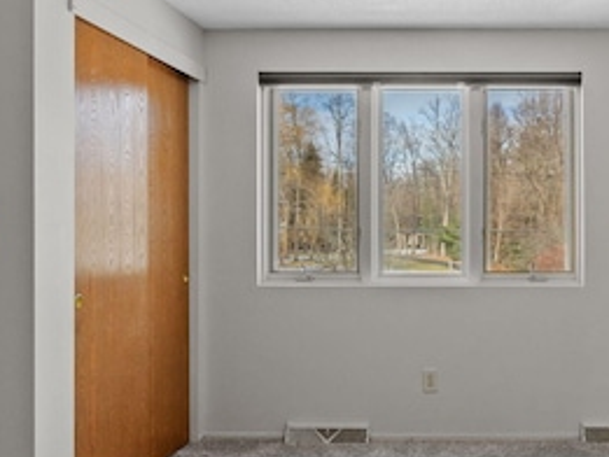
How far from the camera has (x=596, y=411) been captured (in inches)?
173

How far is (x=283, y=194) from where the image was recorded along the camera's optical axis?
195 inches

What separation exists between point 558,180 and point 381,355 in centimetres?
150

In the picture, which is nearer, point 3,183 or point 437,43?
point 3,183

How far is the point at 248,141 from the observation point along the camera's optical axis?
485 centimetres

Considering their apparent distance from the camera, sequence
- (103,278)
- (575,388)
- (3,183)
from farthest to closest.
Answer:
(575,388) > (103,278) > (3,183)

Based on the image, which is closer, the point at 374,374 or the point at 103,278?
the point at 103,278

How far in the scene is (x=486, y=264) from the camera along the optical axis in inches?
185

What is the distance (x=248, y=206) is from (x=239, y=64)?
0.84 metres

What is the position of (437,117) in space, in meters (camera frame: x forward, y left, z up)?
(4.75, -0.82, 0.67)

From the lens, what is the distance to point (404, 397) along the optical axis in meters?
4.63

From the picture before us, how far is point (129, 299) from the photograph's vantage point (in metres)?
3.98

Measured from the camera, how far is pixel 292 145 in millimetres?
4938

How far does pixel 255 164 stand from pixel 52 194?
1.76 metres

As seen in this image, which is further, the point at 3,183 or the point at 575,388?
the point at 575,388

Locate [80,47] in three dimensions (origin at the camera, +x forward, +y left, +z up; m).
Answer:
(3.50, 0.88, 0.74)

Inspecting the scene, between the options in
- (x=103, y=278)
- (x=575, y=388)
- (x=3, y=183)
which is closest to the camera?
(x=3, y=183)

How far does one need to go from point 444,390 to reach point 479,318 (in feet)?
1.55

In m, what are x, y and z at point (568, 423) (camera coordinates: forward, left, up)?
(4.44, -1.55, -1.15)

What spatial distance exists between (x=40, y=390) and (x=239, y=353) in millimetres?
1817

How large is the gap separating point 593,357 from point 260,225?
2.14m

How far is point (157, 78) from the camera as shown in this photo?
4360mm

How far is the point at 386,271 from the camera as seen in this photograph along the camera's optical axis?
479cm
